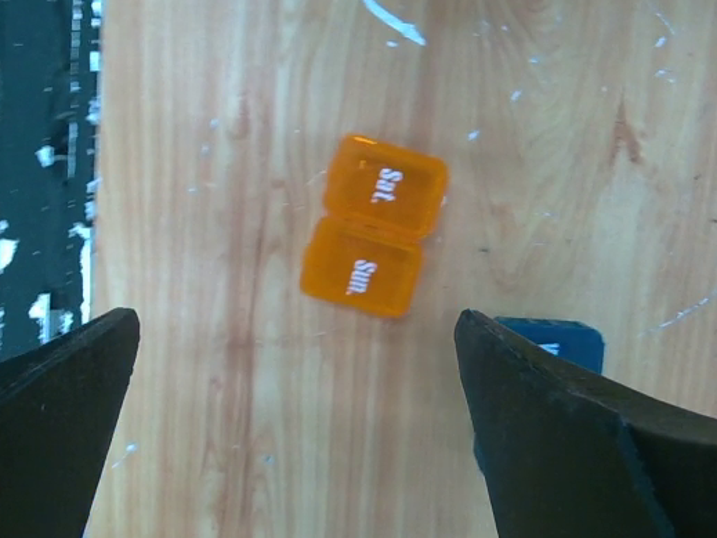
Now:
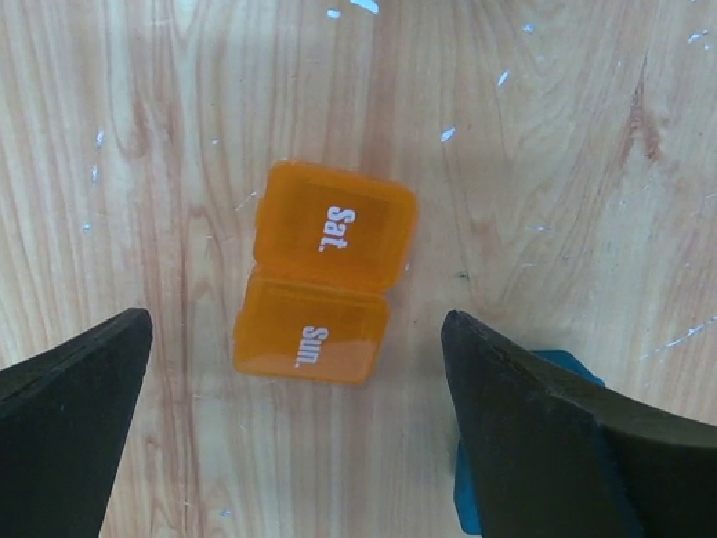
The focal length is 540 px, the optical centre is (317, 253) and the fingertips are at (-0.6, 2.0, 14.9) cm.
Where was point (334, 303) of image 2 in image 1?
[382, 243]
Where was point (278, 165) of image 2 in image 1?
[346, 136]
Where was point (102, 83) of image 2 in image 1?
[221, 83]
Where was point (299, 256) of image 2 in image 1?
[356, 205]
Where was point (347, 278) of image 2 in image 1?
[392, 225]
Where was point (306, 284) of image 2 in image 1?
[360, 227]
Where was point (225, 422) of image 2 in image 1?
[279, 367]
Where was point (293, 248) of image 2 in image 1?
[352, 198]
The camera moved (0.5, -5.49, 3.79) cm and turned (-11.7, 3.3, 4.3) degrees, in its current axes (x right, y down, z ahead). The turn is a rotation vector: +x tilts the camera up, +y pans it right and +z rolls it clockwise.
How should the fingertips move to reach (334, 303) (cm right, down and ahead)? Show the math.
In image 1: (382, 243)
Lens distortion: small
Corrected for the turn = (382, 243) rotated by (11.7, -3.3, -4.3) degrees = (347, 127)
Disparity in y = 127 - 303 = -176 px
Pixels from centre = 127 - 253 = -126 px
Depth = (focal length * move down - pixels from centre * move ahead) / disparity = (540 * (-5.49) - (-126) * 3.79) / (-176) = (-2964.6 - (-477.54)) / (-176) = -2487.06 / (-176) = 14.1 cm
Right of the camera = (x - centre x) * depth / focal length = (334 - 317) * 14.1 / 540 = 0.4 cm
Down from the camera = (y - centre y) * depth / focal length = (303 - 253) * 14.1 / 540 = 1.3 cm
Offset = (right, down, depth) - fingertips = (0.4, 1.3, 14.1) - (-0.6, 2.0, 14.9) = (1.0, -0.7, -0.8) cm
Would the fingertips close on that exact spot? maybe
